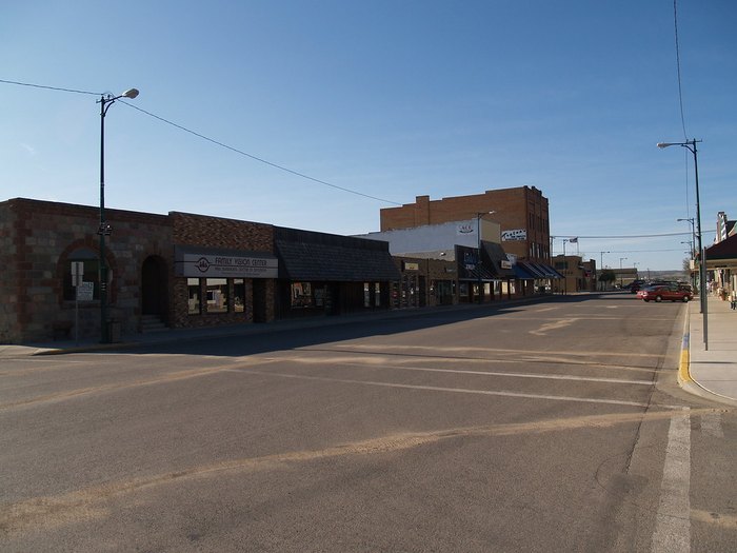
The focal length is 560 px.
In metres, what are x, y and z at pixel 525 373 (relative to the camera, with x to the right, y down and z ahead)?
(3.37, 2.07, 11.97)

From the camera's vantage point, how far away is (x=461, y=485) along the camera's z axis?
5191mm

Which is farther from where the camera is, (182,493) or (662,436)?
(662,436)

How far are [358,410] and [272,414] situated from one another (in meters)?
1.28

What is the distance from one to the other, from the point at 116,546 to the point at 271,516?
1135 mm

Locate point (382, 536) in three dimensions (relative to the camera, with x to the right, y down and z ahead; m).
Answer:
(0.10, 1.92, 4.12)

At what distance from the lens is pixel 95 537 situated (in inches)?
164

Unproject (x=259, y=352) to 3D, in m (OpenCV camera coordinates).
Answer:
(-3.26, 2.27, 16.72)

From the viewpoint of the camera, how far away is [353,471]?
557cm

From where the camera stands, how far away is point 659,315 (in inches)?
1251

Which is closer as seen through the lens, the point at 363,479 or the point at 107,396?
the point at 363,479

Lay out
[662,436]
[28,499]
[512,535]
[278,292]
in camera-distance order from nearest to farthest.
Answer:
[512,535], [28,499], [662,436], [278,292]

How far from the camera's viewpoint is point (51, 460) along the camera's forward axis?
19.8 feet

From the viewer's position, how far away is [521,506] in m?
4.68

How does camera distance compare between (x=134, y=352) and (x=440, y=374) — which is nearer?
(x=440, y=374)

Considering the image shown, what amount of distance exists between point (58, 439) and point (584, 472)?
20.1ft

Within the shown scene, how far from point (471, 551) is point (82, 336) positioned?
71.0ft

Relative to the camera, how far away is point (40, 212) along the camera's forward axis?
20812 mm

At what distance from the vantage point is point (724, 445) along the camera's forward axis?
648cm

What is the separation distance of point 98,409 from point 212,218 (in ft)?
66.0

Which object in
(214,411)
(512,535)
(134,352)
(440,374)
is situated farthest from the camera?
(134,352)

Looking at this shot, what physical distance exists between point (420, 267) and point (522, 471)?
1693 inches

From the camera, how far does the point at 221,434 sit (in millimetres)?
7051
